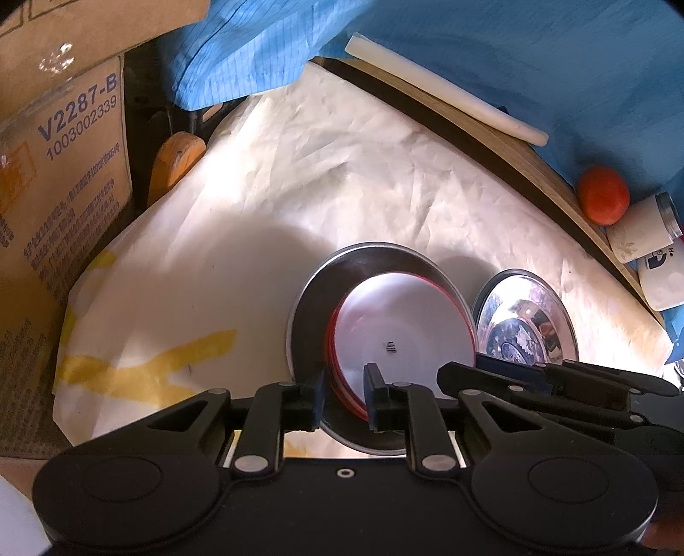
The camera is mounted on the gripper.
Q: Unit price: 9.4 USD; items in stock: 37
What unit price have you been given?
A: The unit price is 9.4 USD.
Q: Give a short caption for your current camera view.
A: Gripper above nested bowls on paper
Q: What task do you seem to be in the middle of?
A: Handling stacked bowls
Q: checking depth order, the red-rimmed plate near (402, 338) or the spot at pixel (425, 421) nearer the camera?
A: spot at pixel (425, 421)
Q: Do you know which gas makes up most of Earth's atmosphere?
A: Nitrogen makes up most of Earth's atmosphere.
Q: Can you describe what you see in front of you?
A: A black gripper is over a white bowl with a red edge sitting inside a larger metal bowl, with another shiny metal dish, a cardboard box, a red round object and blue sheeting around a paper-covered surface.
